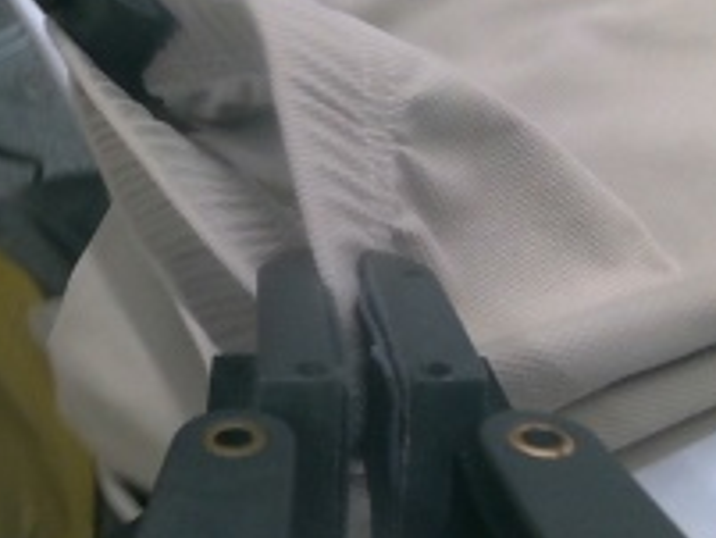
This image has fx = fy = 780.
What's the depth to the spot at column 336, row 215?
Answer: 12.5 cm
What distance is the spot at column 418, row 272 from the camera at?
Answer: 10.2 cm
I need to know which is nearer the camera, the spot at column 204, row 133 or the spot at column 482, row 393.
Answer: the spot at column 482, row 393
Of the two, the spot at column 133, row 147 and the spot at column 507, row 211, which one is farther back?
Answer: the spot at column 507, row 211
